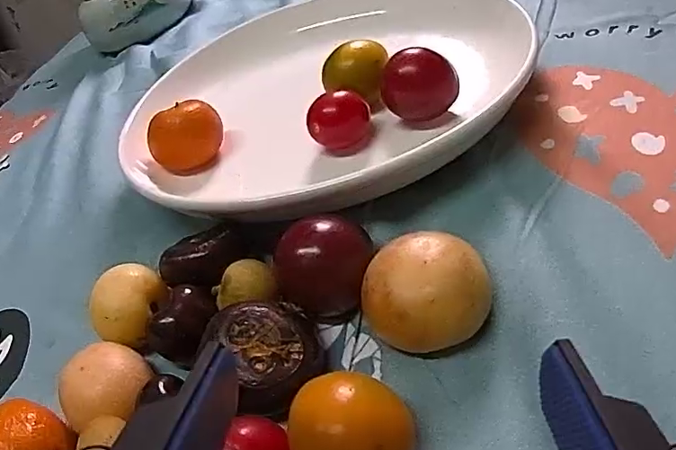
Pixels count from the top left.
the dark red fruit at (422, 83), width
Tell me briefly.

Edge to edge, the dark red fruit at (422, 83) spans 3.9 centimetres.

